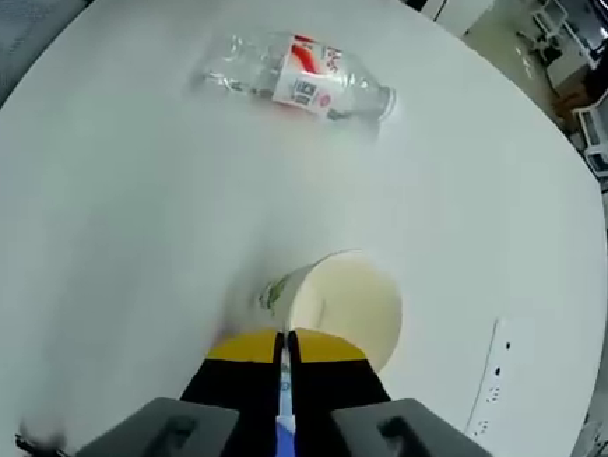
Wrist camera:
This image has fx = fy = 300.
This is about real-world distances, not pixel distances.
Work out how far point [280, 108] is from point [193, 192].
10.7cm.

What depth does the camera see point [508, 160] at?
34.4cm.

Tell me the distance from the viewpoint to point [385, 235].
24.7cm.

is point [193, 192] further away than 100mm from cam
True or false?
True.

